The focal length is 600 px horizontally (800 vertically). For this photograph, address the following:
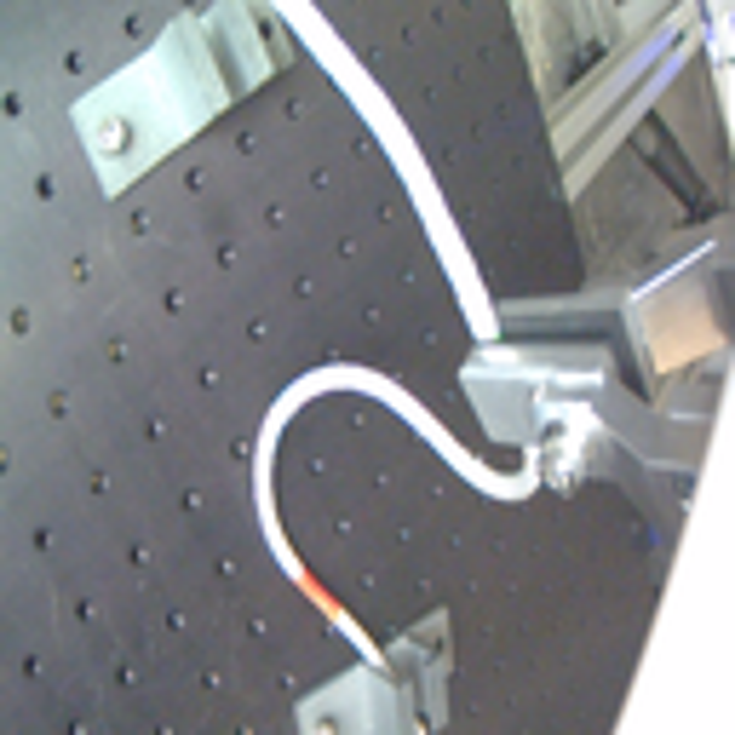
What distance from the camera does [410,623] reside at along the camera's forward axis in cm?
28.1

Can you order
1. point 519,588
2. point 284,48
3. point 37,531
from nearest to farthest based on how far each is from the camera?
point 37,531
point 284,48
point 519,588

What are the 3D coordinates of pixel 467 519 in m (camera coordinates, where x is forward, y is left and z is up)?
(0.302, -0.054, -0.059)

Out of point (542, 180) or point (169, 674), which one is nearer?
point (169, 674)

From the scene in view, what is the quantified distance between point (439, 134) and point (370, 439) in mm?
116

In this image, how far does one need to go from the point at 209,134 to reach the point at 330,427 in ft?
0.334

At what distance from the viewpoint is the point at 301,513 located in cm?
24.4

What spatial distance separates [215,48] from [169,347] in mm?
86

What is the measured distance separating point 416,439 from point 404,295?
0.166 ft

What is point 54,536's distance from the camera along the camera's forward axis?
0.608 feet

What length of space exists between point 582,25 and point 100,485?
1.999 feet

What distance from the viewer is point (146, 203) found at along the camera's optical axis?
0.664ft

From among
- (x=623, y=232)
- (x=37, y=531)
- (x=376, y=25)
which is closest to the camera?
(x=37, y=531)

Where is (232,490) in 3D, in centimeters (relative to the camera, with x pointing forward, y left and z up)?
(22.5, 5.0, -3.6)

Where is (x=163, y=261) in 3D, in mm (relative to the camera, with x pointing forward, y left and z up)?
(207, 71, 28)

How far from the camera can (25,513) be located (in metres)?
0.179

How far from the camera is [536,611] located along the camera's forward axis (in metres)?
0.342

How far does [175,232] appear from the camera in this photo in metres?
0.210

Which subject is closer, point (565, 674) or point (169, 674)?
point (169, 674)

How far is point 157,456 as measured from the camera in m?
0.207

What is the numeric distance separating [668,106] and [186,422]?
0.629 m

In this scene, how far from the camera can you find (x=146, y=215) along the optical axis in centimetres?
20.4

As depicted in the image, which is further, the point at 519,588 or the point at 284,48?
the point at 519,588
